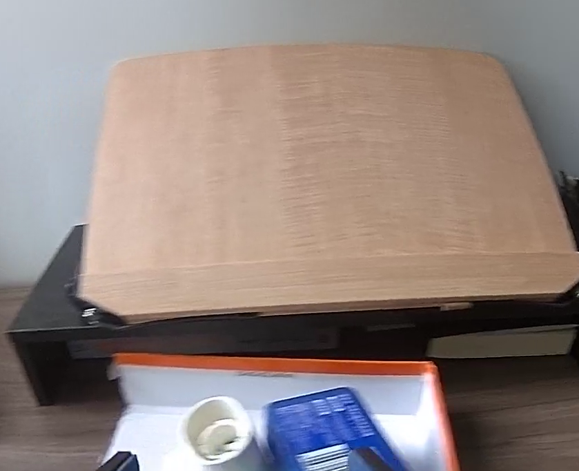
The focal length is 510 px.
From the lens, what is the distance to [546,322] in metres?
0.401

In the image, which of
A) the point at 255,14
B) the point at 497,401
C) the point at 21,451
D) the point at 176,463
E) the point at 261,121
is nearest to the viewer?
the point at 176,463

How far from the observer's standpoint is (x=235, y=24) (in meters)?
0.479

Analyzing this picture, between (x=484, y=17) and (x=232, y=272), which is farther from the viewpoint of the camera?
(x=484, y=17)

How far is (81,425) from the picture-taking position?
1.163 feet

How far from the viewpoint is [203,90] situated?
0.456 metres

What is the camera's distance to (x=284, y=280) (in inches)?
13.67

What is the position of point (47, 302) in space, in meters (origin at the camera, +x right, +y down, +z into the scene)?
(-0.192, 0.048, 0.377)

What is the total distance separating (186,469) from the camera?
26.6 centimetres

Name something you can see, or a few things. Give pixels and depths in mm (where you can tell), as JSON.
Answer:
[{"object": "blue packet", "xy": [322, 447], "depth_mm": 256}, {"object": "black riser", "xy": [308, 329]}, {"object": "orange-rimmed white box", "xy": [274, 365], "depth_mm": 351}, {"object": "tan board", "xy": [322, 184], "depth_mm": 404}]

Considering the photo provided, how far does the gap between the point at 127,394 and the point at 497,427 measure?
0.287 metres

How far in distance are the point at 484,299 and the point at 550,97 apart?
31.5 cm

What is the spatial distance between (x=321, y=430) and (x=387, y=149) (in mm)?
246

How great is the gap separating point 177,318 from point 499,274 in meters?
0.231

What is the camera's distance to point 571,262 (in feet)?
1.193

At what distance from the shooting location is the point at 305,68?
1.545 ft

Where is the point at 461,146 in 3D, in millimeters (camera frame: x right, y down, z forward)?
(149, -82, 430)

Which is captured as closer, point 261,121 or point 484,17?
point 261,121
